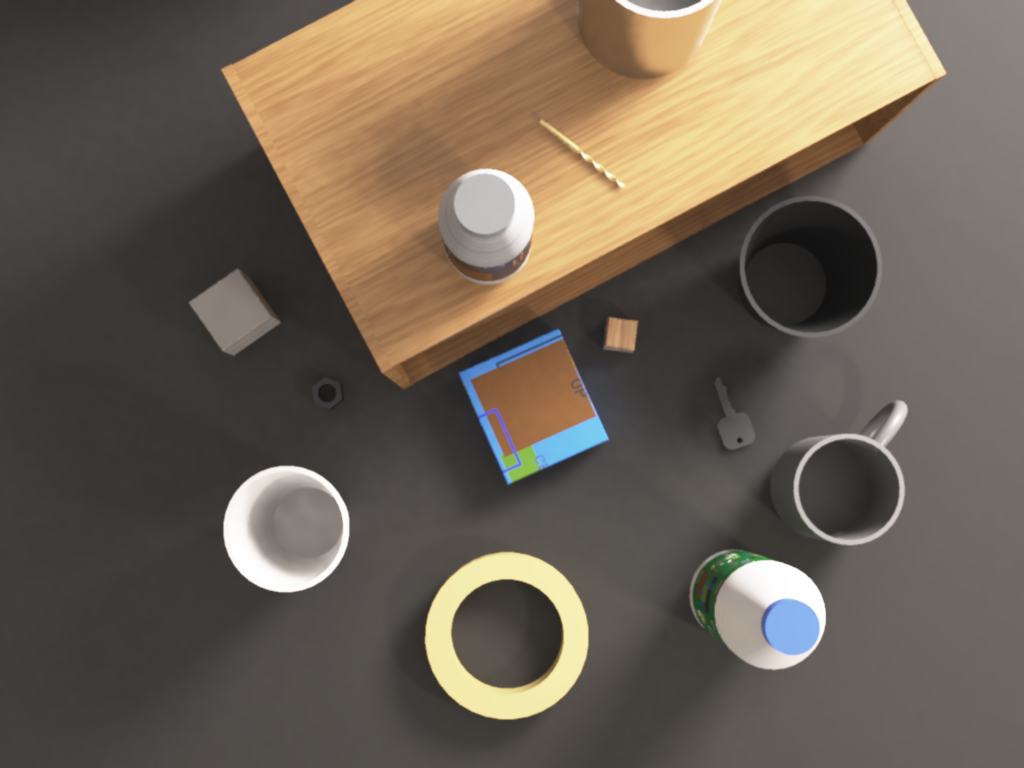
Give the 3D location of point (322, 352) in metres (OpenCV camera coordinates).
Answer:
(-0.130, -0.022, 0.960)

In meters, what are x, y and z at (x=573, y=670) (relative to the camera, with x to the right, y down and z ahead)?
(0.041, 0.189, 0.924)

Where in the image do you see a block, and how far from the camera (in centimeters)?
(620, 335), 94.1 centimeters

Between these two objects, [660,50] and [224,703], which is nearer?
[660,50]

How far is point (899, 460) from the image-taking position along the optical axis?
3.140 feet

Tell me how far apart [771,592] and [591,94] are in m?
0.30

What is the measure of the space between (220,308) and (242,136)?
131 millimetres

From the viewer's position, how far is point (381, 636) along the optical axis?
3.113ft

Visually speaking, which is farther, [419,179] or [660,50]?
[419,179]

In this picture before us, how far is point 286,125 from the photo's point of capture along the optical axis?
31.45 inches

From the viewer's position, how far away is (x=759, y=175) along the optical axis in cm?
96.2

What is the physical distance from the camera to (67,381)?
0.96 metres

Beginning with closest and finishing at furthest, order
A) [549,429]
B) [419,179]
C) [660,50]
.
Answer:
1. [660,50]
2. [419,179]
3. [549,429]

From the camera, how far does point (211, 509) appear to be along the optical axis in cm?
95.4

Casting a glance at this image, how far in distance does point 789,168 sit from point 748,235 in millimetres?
109

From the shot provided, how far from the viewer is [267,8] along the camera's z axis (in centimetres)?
97.4

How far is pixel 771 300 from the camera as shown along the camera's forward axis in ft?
3.15

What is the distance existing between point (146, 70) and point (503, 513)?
395mm
